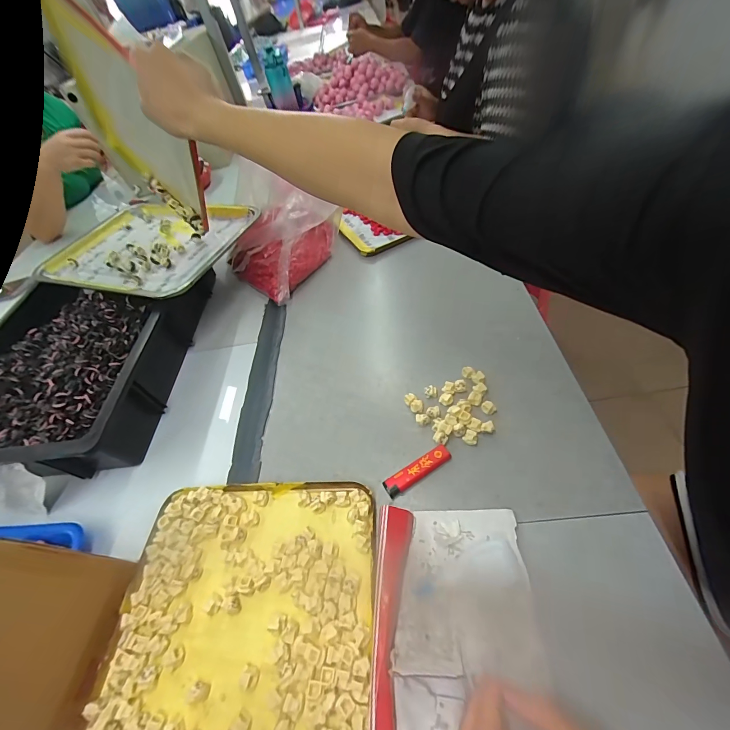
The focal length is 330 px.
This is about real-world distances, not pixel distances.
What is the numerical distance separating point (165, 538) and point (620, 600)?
0.435m

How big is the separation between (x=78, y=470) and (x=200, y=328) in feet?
0.958

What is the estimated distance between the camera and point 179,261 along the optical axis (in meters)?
0.553

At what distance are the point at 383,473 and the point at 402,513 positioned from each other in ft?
0.159

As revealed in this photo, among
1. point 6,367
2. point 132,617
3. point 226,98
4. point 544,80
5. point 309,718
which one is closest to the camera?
point 309,718

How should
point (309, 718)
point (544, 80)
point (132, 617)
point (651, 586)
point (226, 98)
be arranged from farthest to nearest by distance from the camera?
1. point (226, 98)
2. point (544, 80)
3. point (132, 617)
4. point (651, 586)
5. point (309, 718)

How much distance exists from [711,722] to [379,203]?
1.464 feet

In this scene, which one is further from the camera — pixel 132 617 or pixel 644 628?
pixel 132 617

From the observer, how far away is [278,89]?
3.772 ft

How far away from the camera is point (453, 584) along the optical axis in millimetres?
296

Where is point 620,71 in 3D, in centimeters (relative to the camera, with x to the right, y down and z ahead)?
(18.4, -21.1, 24.1)

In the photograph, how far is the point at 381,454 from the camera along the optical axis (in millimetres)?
388

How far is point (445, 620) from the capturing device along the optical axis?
28.2 cm

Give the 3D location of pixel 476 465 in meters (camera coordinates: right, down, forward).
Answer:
(0.121, 0.109, 0.364)

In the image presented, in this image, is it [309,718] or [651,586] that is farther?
[651,586]

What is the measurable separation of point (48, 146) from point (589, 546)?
51.43 inches

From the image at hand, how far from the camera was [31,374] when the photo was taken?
49.6 centimetres

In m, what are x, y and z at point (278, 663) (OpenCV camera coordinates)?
(-0.072, 0.248, 0.278)

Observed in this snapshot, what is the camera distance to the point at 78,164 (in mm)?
799

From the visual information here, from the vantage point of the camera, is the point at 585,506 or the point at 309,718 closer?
the point at 309,718

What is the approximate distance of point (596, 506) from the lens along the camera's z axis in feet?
1.050

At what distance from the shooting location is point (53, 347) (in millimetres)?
485

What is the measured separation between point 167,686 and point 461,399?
0.388m
